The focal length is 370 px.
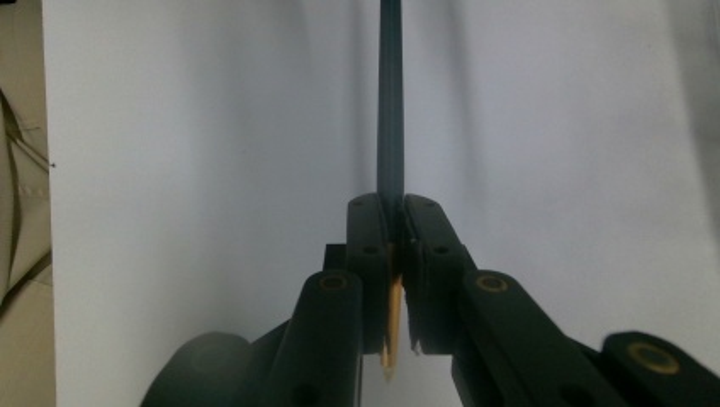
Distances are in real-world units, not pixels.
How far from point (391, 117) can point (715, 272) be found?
0.505 ft

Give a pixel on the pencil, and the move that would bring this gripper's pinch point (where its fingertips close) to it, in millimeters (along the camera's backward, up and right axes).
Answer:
(391,102), offset (18, 32, -1)

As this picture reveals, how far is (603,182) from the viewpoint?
152mm

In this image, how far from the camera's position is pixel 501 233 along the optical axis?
0.154 m

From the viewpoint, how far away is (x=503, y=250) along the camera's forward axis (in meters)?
0.154

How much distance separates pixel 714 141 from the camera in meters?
0.150

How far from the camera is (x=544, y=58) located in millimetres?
157

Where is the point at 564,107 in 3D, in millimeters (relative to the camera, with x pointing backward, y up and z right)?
(-155, 40, 87)

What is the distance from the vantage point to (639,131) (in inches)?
6.01

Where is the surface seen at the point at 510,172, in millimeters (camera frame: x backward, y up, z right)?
(-155, 13, 64)

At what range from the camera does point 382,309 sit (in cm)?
7.4

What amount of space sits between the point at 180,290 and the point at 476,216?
0.132 m

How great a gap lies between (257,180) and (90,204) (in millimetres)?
78

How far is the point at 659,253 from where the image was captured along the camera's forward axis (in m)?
0.150

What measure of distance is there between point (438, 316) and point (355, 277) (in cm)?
1.9
